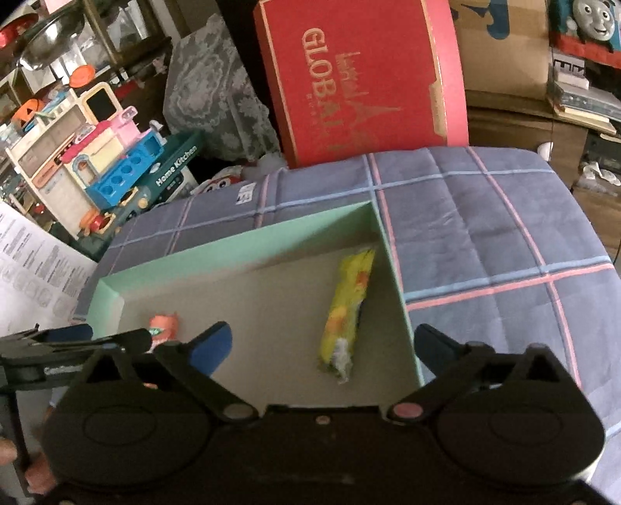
How far off is pixel (93, 119) from pixel (513, 65) (inches)? Reply in plain English. Roughly 44.3 inches in a straight line.
How far off is pixel (328, 329) from pixel (331, 318) (inches)? Reply in plain English. Roughly 0.4 inches in a straight line.
How far off is pixel (179, 80) from pixel (275, 387) (inches)? Reply in plain English. Roughly 43.7 inches in a straight line.
I'm trying to figure out if pixel (275, 387) or pixel (93, 119) is closer to the camera. Which? Reply in plain English. Pixel (275, 387) is closer.
I'd like the distance from the camera to pixel (331, 318). Answer in inches. Reply in plain English. Looks like 9.3 inches.
Work out how far pixel (162, 183) is from the camera's viewpoint. Answer in inches. Reply in plain English. Maybe 29.8 inches.
